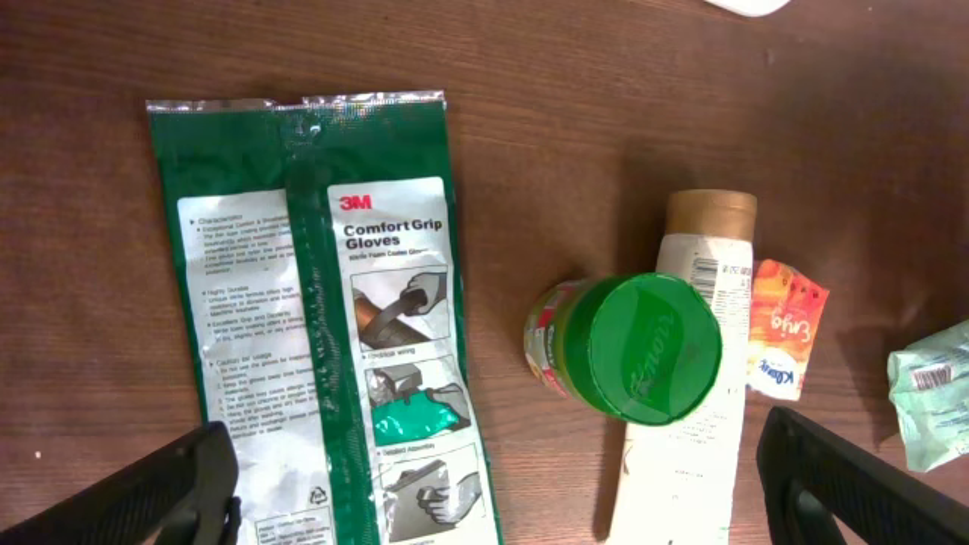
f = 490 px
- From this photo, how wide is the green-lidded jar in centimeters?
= 5.9
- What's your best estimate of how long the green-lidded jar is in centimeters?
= 9.5
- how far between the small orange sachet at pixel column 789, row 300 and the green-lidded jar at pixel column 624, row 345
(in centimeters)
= 16.1
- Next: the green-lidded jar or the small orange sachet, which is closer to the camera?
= green-lidded jar
